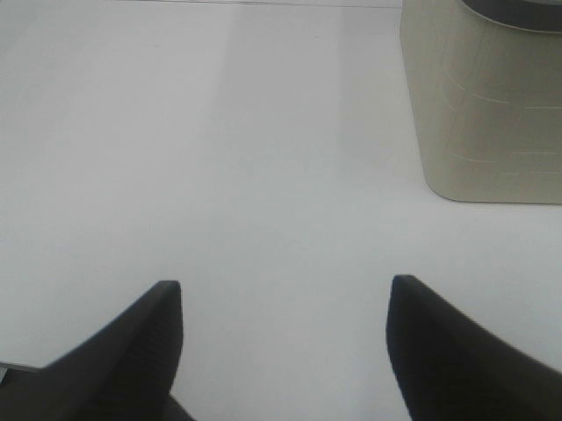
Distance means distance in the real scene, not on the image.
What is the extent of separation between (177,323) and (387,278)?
0.286 meters

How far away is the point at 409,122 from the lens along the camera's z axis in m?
0.494

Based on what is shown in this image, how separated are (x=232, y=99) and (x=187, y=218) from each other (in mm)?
177

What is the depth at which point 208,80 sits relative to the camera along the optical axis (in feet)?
1.803

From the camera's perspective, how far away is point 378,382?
1.049 feet

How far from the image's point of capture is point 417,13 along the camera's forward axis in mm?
457

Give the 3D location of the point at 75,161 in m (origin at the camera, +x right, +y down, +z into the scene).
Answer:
(-0.218, -0.035, 0.467)

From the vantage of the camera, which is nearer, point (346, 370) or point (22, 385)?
point (22, 385)

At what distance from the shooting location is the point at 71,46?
0.597 metres

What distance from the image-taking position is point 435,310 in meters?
0.096

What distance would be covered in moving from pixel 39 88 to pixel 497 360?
59.5 centimetres

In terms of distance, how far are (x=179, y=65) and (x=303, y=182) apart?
25.2 cm

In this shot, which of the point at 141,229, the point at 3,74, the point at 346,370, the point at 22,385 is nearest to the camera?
the point at 22,385

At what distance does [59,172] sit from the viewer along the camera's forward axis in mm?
459

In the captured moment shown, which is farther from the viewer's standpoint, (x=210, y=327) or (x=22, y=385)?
(x=210, y=327)

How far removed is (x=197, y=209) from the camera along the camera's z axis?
0.427 metres

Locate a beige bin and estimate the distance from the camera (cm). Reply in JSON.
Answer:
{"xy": [483, 115], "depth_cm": 33.2}

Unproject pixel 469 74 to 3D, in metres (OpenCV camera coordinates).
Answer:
(0.135, -0.086, 0.317)
